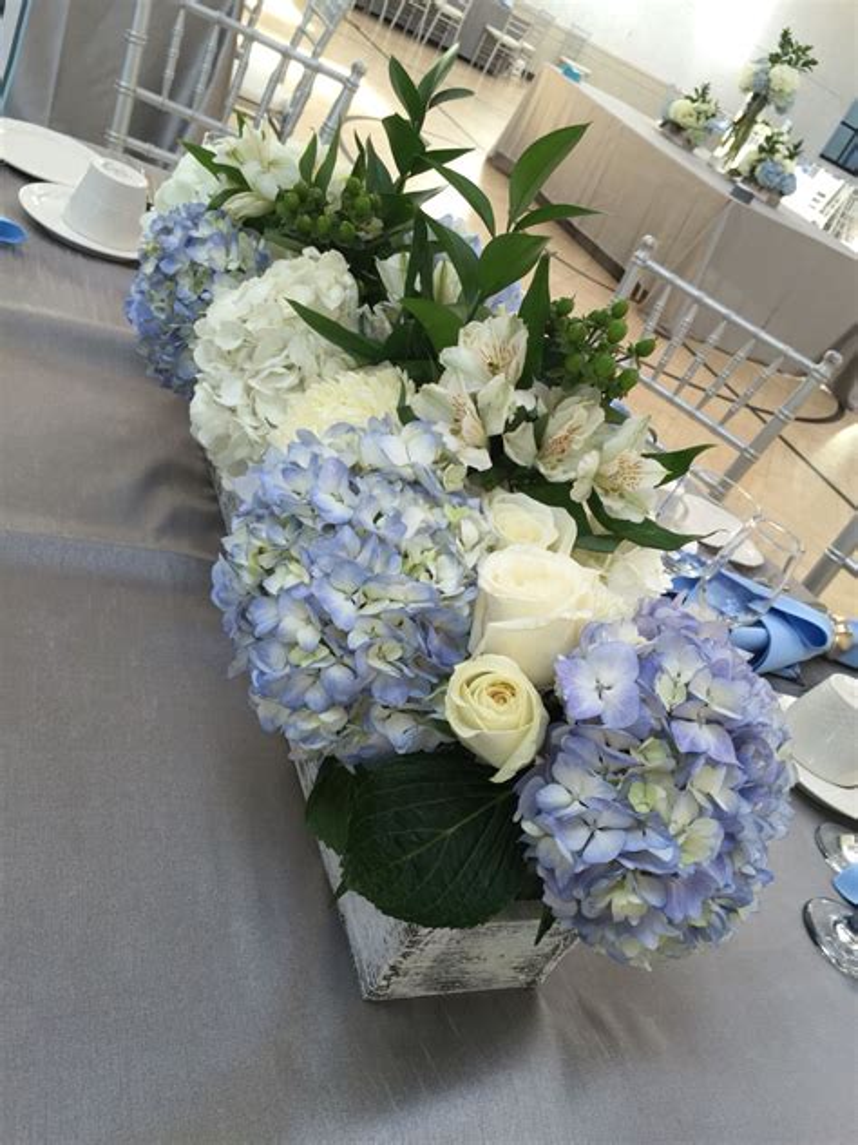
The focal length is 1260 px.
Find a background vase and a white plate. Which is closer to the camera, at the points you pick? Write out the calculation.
Background vase: pixel (741, 129), depth ≈ 424.4 cm
White plate: pixel (55, 223), depth ≈ 125.4 cm
Compare the depths: 125.4 < 424.4
Closer: white plate
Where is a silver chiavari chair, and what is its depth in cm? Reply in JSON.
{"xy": [717, 377], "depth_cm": 182.7}
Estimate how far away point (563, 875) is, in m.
0.727
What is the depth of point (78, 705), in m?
0.872
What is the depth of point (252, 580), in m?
0.778
